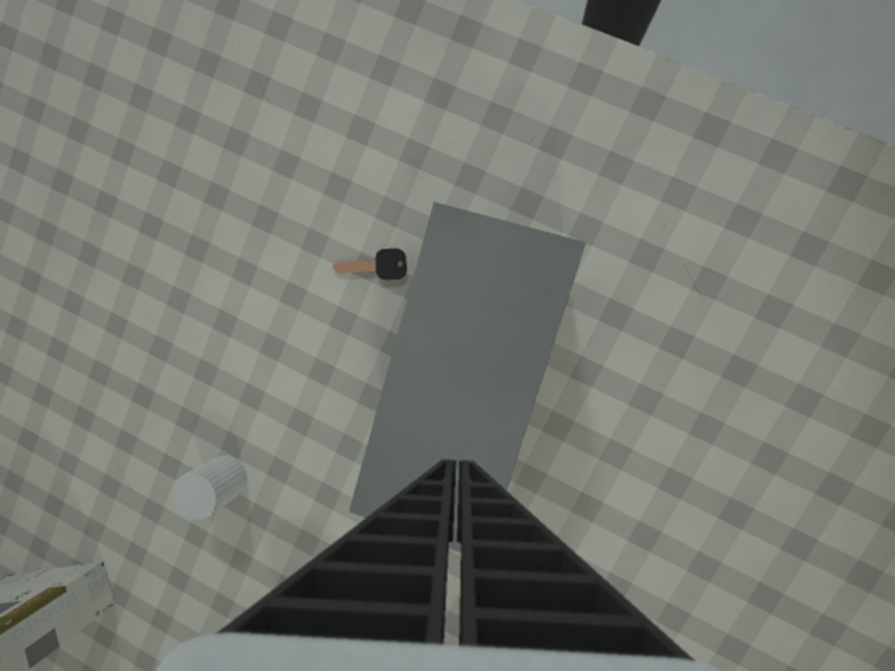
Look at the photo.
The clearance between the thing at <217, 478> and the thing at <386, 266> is 14.2 cm.
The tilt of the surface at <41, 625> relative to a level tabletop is 90°.
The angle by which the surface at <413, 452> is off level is 0°.
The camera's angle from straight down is 10°.
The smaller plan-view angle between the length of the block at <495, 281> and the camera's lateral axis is 74°.
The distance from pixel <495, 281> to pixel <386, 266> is 10.3 cm.
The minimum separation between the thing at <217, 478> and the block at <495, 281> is 10.4 cm.
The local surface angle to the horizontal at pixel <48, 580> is 90°.
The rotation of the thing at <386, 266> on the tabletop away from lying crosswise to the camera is 2°.
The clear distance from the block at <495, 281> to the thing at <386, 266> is 2.3 cm.
